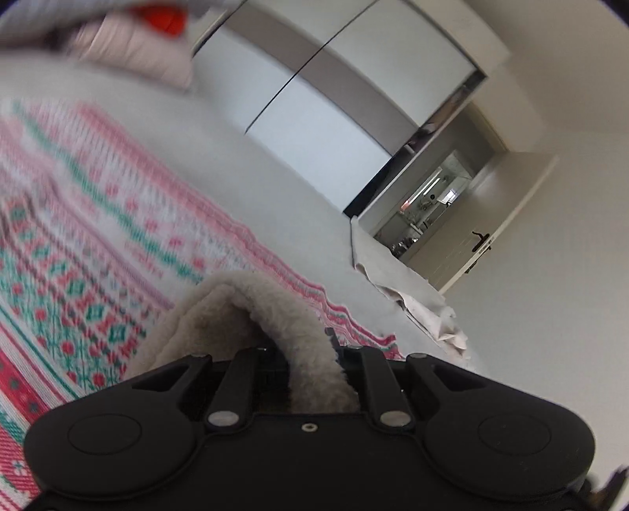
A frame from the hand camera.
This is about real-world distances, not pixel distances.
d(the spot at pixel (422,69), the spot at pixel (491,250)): 4.5 feet.
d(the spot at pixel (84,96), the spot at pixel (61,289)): 1.2 feet.
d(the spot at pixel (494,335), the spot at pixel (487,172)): 5.4 feet.
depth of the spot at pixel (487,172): 7.5 feet.
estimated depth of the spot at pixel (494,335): 4.8 feet.
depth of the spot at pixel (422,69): 5.0 feet.
